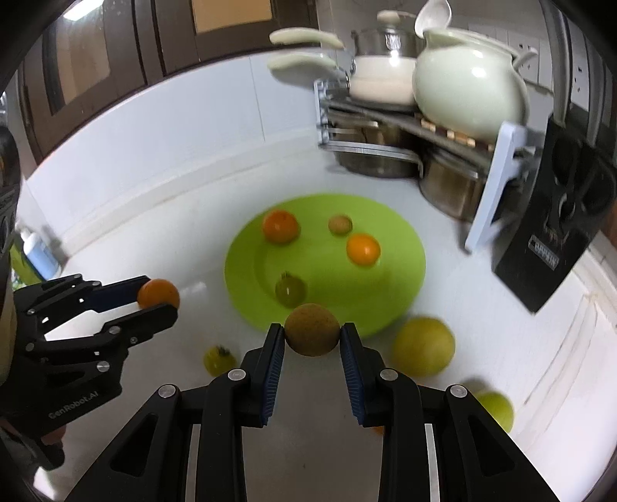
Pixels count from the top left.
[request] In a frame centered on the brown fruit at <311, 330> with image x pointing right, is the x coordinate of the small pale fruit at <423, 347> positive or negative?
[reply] positive
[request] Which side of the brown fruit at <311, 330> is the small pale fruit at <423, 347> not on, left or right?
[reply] left
